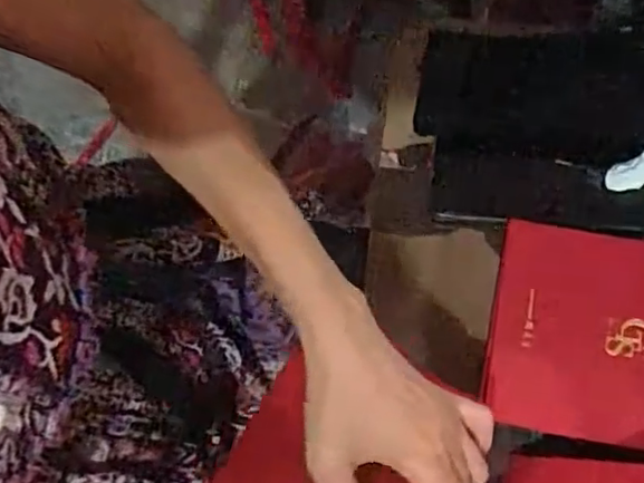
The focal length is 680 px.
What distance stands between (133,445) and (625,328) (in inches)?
13.24

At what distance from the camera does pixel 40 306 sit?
0.346 meters

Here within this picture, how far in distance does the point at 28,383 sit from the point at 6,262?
0.065 m

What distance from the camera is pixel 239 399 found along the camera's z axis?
577mm

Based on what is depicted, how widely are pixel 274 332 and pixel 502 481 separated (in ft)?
0.776

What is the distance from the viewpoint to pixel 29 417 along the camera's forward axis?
351 mm

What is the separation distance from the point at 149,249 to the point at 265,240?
14.0 cm

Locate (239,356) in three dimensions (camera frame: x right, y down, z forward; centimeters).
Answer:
(-6.6, 9.4, 57.2)

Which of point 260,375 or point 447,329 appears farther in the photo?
point 260,375

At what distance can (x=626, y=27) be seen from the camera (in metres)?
0.505

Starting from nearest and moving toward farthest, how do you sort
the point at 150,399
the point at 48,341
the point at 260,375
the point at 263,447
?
the point at 48,341 < the point at 263,447 < the point at 150,399 < the point at 260,375

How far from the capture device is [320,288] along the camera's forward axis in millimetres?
383

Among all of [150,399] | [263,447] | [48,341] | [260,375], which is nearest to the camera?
[48,341]

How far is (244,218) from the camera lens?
1.297 ft

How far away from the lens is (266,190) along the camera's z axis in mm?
399

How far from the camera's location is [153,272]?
1.644 feet

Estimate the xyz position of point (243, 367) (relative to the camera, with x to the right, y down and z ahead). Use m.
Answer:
(-0.063, 0.104, 0.577)

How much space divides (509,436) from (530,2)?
34.4 cm

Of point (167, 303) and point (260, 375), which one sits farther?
point (260, 375)

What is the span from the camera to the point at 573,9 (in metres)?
0.522

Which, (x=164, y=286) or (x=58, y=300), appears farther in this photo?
(x=164, y=286)

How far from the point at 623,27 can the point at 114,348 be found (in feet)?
1.463

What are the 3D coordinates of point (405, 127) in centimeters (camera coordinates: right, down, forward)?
(6.8, -9.2, 53.9)
